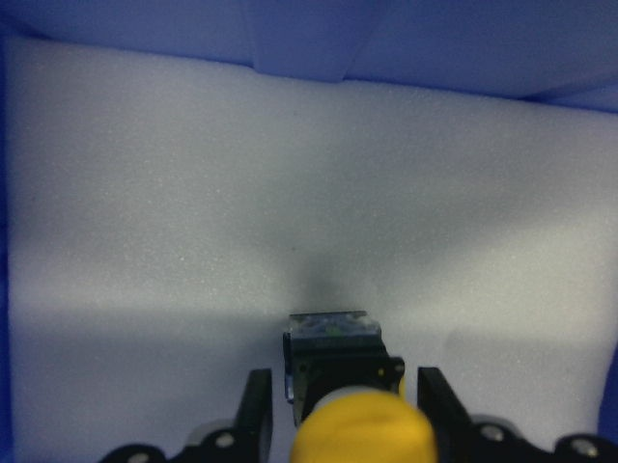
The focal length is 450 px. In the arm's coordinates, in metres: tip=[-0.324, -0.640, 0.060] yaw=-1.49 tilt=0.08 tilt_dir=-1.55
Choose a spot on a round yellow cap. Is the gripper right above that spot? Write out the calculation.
Round yellow cap: pixel (363, 426)
Spot straight below the gripper: (333, 359)
Error right in the image ≈ -0.003 m
Error up in the image ≈ 0.015 m, ignoring height (the point only appears below the landing spot because of the viewpoint)
Image right, in the arm's axes = (cos(yaw), sin(yaw)) = (cos(-1.49), sin(-1.49)) = (0.081, -0.997)
Image up, in the arm's axes = (-sin(yaw), cos(yaw)) = (0.997, 0.081)
Move = error right · image right + error up · image up = -0.003 · (0.081, -0.997) + 0.015 · (0.997, 0.081) = (0.015, 0.004) m
Target = tip + move = (-0.324, -0.640) + (0.015, 0.004) = (-0.309, -0.636) m
Distance to move = √(0.015² + 0.004²) = 0.016 m
Lined up (within 0.02 m)? 0.016 < 0.02, so yes
